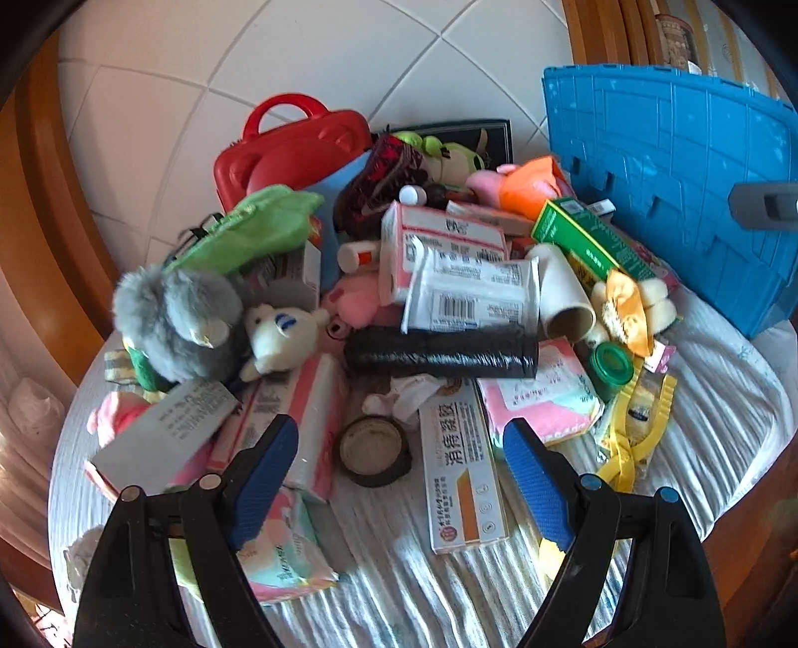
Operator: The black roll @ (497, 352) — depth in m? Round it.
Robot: I'd say 0.19 meters.
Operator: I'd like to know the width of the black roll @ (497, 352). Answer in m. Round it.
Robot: 0.03 meters
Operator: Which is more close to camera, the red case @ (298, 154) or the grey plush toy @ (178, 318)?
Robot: It looks like the grey plush toy is nearer.
